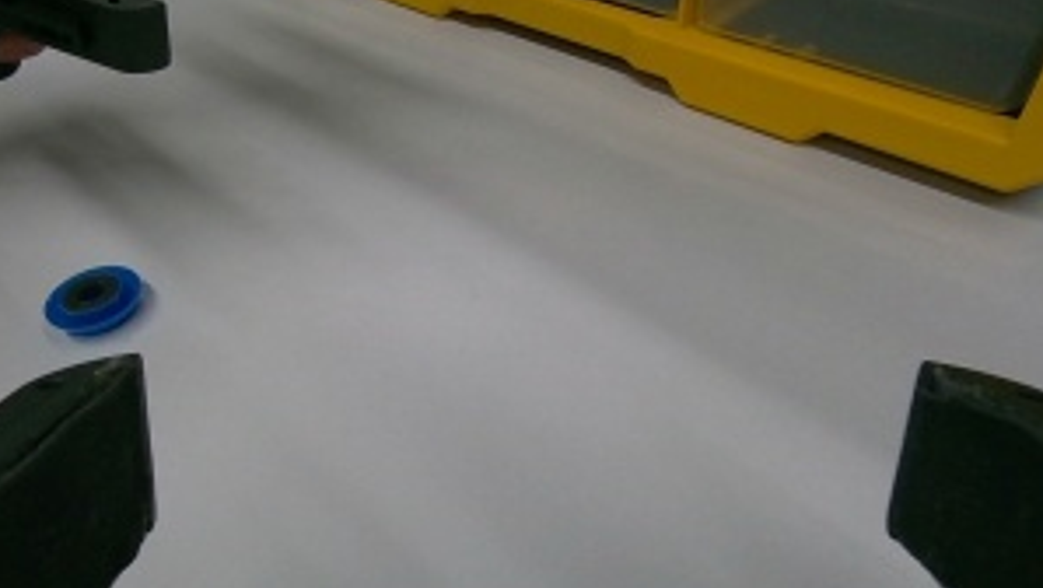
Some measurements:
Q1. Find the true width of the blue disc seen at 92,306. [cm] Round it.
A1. 3 centimetres

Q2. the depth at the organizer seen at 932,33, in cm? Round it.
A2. 24 centimetres

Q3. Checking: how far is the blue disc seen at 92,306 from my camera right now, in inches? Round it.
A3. 9 inches

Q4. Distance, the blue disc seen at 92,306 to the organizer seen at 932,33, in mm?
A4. 274 millimetres

